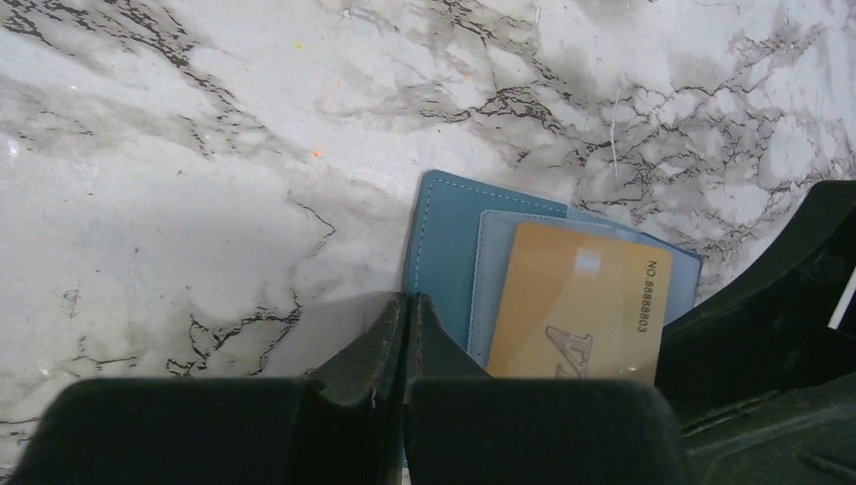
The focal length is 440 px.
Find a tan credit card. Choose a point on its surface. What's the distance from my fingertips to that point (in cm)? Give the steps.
Where the fingertips would meet: at (410, 303), depth ~ 14.9 cm
Tan credit card: at (586, 282), depth ~ 15.9 cm
Ahead = object depth - fingertip depth = 15.9 - 14.9 = 1.0 cm
Right of the fingertips ~ 6.4 cm
Down from the fingertips ~ -0.6 cm
Distance = sqrt(ahead**2 + right**2 + down**2) = sqrt(1.0**2 + 6.4**2 + (-0.6)**2) = 6.5 cm
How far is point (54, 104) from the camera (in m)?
0.103
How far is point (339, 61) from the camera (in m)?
0.136
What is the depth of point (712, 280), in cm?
25.9
